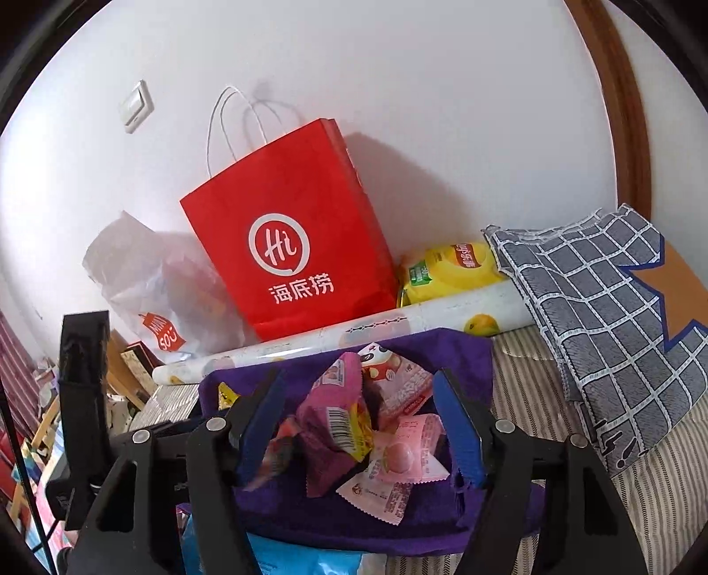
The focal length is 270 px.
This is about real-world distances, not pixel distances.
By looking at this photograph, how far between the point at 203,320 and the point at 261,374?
149 mm

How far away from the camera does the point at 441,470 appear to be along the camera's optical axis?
0.498ft

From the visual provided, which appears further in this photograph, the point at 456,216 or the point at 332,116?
the point at 456,216

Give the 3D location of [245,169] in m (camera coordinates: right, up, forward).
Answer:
(-0.129, 0.149, 0.264)

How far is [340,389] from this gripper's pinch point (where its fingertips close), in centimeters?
8.9

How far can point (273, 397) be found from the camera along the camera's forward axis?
0.096 m

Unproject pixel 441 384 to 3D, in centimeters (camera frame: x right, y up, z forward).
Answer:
(3.3, -3.4, 10.4)

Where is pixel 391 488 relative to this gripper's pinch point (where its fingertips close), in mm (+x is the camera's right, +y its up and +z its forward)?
(22, -101, 36)

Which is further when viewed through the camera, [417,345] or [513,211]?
[513,211]

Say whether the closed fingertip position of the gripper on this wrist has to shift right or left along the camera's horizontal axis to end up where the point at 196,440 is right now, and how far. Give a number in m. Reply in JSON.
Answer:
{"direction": "left", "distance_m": 0.051}

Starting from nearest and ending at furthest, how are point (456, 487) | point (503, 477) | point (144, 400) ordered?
point (503, 477) < point (456, 487) < point (144, 400)

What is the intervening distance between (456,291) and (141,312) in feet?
1.607

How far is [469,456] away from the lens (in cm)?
6.8

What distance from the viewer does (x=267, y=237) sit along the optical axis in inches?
12.34

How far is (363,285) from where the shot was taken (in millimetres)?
331

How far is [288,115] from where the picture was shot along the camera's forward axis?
0.313 metres

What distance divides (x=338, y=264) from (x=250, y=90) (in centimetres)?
30.0

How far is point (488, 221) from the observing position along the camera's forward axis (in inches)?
14.90

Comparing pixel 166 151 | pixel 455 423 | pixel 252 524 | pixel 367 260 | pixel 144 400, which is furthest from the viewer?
pixel 144 400

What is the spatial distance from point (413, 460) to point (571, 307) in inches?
7.60

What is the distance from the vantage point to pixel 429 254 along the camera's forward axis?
0.385 metres

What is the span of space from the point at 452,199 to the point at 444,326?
20.4 centimetres

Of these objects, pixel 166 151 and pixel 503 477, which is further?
pixel 166 151

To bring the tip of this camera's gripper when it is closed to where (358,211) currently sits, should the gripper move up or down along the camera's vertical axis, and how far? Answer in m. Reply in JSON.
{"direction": "up", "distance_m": 0.131}

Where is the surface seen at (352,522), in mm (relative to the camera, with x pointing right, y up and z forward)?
(-5, -168, 158)

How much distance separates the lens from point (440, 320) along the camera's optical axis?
0.285 m

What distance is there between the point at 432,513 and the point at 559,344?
165 millimetres
